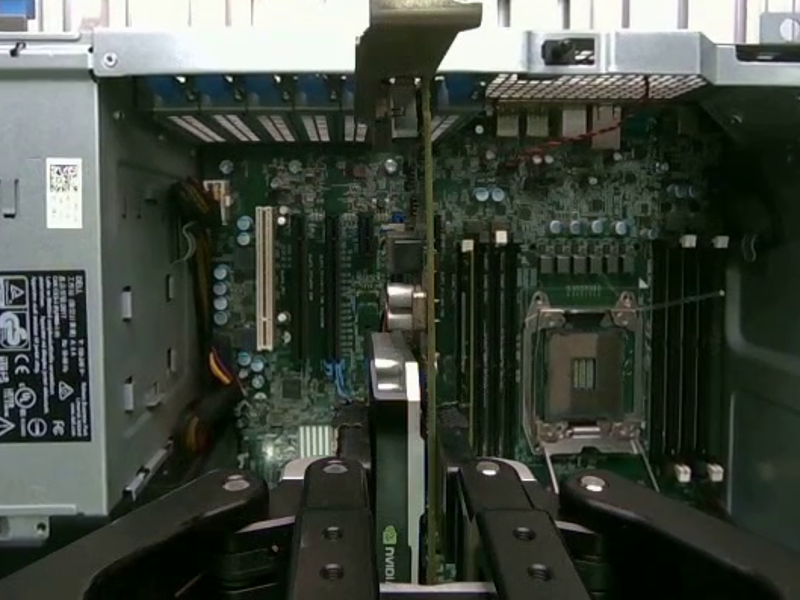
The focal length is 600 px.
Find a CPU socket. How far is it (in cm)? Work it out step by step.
Position in the image: (581, 349)
Edge pixels: (582, 307), (582, 449)
Apparent size = 449 - 307 = 142 px
True size ~ 8.7 cm
Depth = focal length * true size / apparent size = 600 * 8.7 / 142 = 36.8 cm
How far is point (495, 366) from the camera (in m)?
0.37
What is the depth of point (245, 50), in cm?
21.2
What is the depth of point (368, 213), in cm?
36.4
